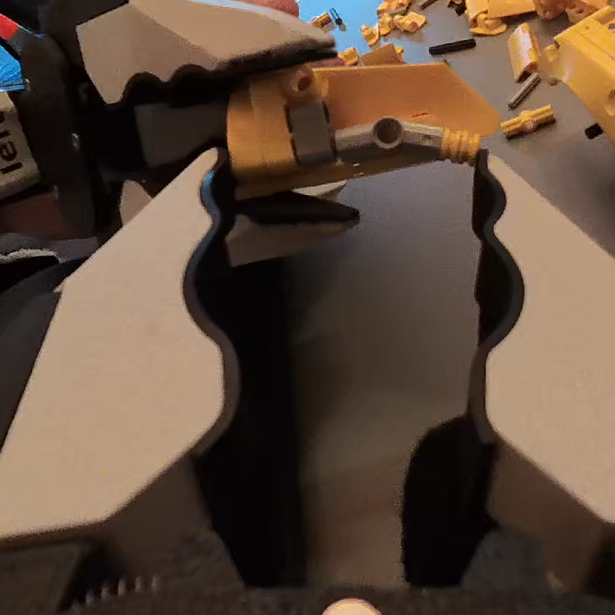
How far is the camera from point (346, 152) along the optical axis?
0.133 meters

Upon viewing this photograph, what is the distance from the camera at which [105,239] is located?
0.224m

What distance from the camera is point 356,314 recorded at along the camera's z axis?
26.9cm

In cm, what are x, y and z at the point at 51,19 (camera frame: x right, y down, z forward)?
(-8.4, -9.7, 19.7)

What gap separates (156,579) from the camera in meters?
0.075

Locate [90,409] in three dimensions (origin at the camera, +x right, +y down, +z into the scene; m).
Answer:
(-0.026, 0.011, 0.079)

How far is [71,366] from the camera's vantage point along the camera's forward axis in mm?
85

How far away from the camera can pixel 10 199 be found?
0.241 meters

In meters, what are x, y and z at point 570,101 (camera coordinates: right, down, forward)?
(0.124, -0.099, 0.265)

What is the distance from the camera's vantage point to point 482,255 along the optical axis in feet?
0.337

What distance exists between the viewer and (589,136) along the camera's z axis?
0.227 meters

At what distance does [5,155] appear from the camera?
0.767ft
